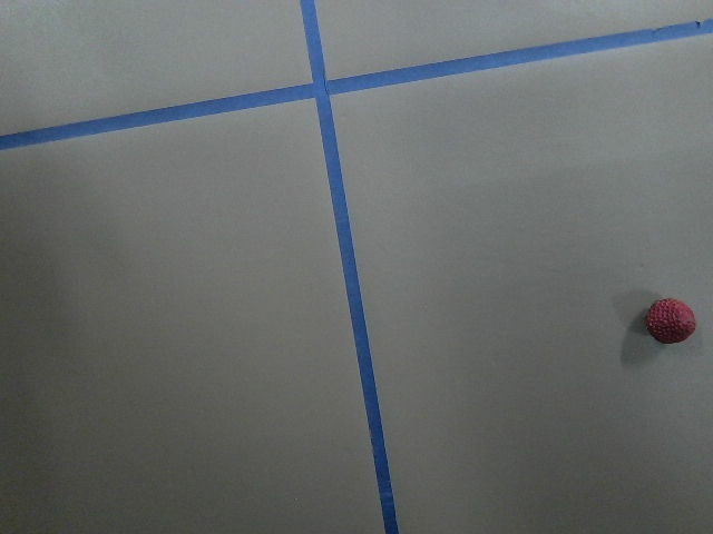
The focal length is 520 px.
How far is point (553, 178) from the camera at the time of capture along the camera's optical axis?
1.202 ft

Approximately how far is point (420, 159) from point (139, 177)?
0.200 meters

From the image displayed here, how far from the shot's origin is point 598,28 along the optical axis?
358mm

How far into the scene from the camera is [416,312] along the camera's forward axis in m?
0.374

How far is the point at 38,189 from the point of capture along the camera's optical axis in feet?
1.214

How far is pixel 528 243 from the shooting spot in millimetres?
370

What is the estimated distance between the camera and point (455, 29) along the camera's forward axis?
14.13 inches

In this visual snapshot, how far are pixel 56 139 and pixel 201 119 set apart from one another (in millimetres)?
105

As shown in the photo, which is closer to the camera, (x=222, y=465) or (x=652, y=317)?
(x=652, y=317)

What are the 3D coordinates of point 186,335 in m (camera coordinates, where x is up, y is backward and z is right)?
(-0.048, -0.377, -0.124)

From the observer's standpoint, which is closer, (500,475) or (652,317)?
(652,317)

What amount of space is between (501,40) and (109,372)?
36.7 cm

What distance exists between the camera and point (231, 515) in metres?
0.387

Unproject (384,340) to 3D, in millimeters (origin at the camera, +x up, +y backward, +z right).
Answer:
(-52, -376, 20)

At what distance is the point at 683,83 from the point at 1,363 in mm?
529

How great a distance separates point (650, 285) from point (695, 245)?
0.043 metres

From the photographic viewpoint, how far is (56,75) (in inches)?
14.33

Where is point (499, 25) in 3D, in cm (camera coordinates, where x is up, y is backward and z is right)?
(17.0, -35.8, 9.9)

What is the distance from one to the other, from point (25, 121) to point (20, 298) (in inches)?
5.00

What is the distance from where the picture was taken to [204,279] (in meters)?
0.374
